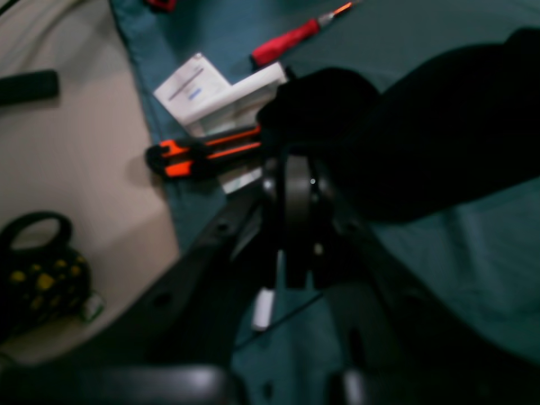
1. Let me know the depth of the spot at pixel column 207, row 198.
About 0.336 metres from the camera.
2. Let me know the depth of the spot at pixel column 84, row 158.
About 0.353 metres from the camera.
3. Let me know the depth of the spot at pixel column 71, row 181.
About 0.353 metres from the camera.
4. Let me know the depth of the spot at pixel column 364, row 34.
About 0.325 metres from the camera.
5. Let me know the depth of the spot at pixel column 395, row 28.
About 0.321 metres from the camera.
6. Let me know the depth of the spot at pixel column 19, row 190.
About 0.358 metres from the camera.
